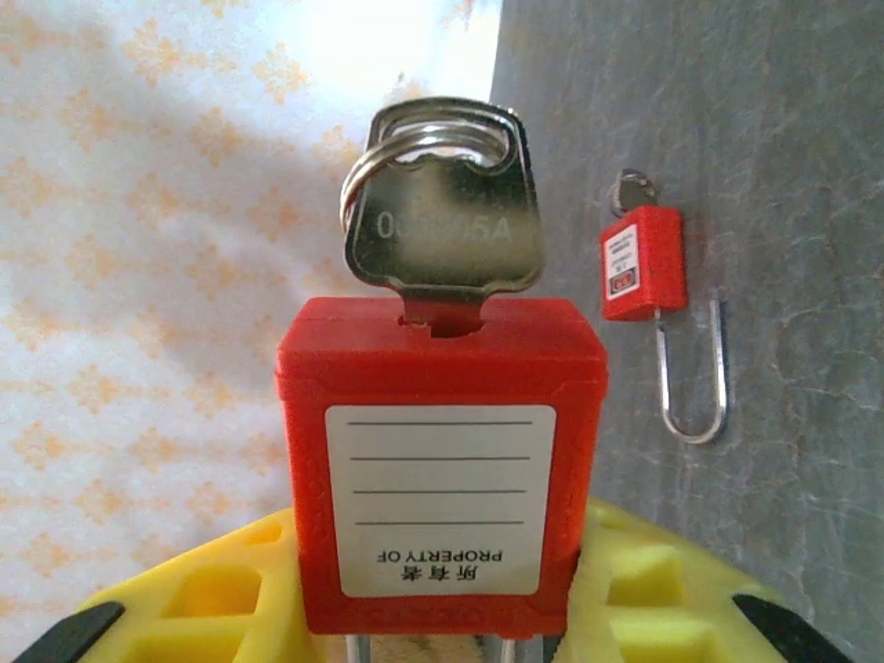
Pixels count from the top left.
**Question:** Does a 1.8 cm opening suffice to grasp the padlock seen at (x=444, y=408) across its width? (yes/no)
**Answer:** no

**Question:** Give me the width of the white label seen at (x=439, y=486), please.
**Answer:** 2.6 cm

**Question:** Estimate how far the white label seen at (x=439, y=486) lies from the padlock seen at (x=444, y=408) in the physical scene.
**Answer:** 1.1 cm

**Question:** Give an estimate of the overall length of the padlock seen at (x=444, y=408).
**Answer:** 6.8 cm

